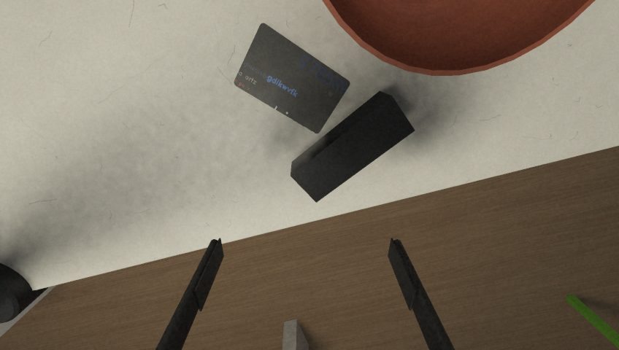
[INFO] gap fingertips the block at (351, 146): 9.1 centimeters
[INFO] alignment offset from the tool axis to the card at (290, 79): 1.3 centimeters left / 9.0 centimeters up
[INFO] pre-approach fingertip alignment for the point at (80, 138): 20.7 centimeters left / 4.0 centimeters up
